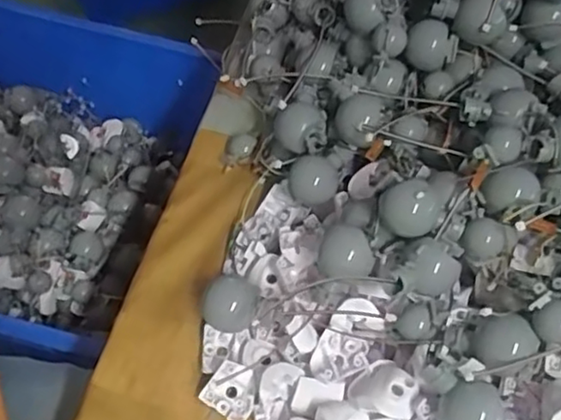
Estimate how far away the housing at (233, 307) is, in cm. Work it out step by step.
Endpoints: (230, 273), (230, 334)
Physical size: about 3.9 cm
Apparent size = 334 - 273 = 61 px
Focal length: about 650 px
Depth = focal length * physical size / apparent size = 650 * 3.9 / 61 = 41.6 cm
